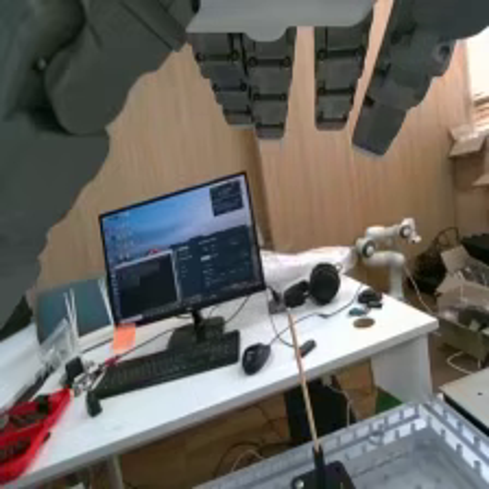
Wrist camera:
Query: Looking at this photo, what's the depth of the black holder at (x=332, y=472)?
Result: Looking through the camera, the black holder at (x=332, y=472) is about 37.0 cm away.
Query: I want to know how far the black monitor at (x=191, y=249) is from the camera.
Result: The z-distance from the camera to the black monitor at (x=191, y=249) is 104.9 cm.
